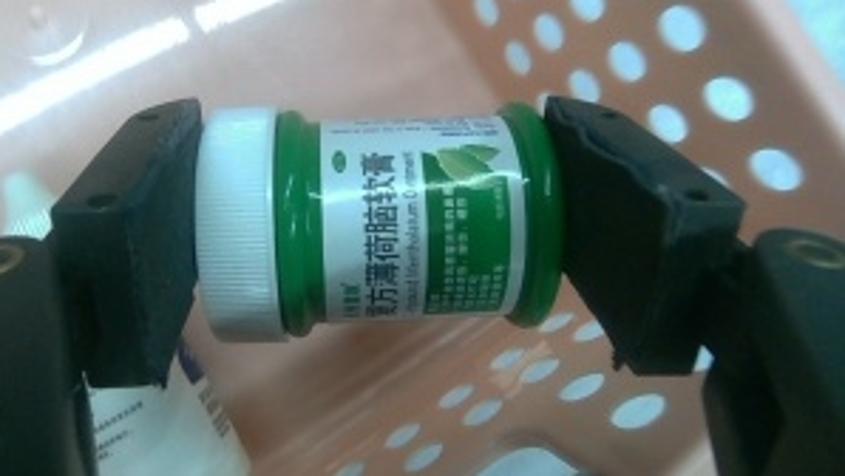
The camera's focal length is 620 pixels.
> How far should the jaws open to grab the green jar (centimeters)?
approximately 2.9 cm
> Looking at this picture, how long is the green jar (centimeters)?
approximately 5.0 cm
